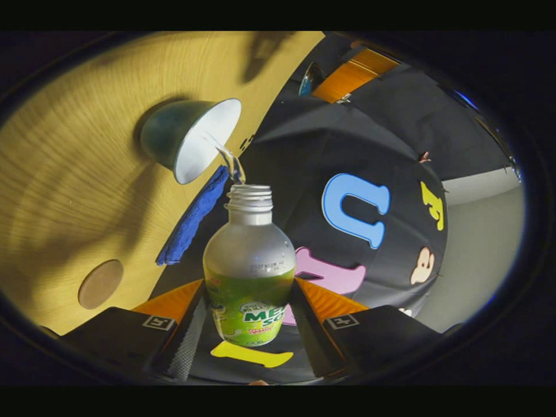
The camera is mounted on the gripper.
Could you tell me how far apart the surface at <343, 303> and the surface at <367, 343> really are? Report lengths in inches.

My estimate is 1.8 inches.

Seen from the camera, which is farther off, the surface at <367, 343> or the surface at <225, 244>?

That would be the surface at <225, 244>.

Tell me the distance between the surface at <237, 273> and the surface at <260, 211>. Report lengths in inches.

Roughly 1.7 inches.

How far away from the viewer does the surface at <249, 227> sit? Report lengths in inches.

Roughly 4.4 inches.

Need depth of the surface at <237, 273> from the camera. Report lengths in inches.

Its depth is about 3.9 inches.

